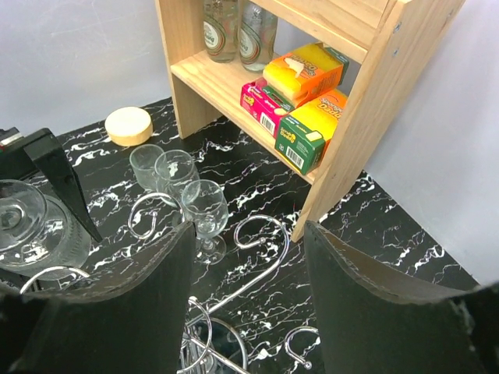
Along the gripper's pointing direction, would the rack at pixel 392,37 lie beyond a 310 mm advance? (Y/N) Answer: N
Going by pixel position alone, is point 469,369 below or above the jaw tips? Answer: below
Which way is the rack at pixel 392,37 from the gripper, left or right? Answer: right
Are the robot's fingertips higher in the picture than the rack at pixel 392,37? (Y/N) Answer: N
